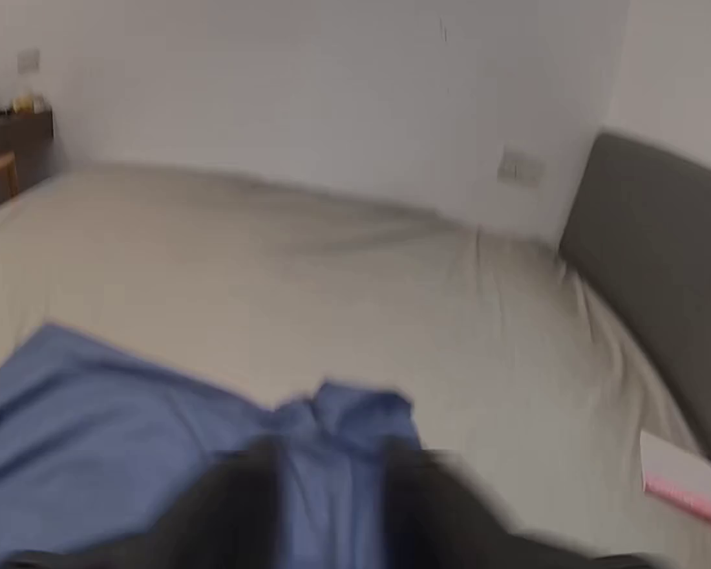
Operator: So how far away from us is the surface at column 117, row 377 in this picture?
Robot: 44.9cm.
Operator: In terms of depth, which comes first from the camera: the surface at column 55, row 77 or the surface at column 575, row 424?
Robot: The surface at column 575, row 424.
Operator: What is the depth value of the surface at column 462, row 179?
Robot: 128.1cm.
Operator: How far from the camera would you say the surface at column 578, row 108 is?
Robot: 110.0cm.
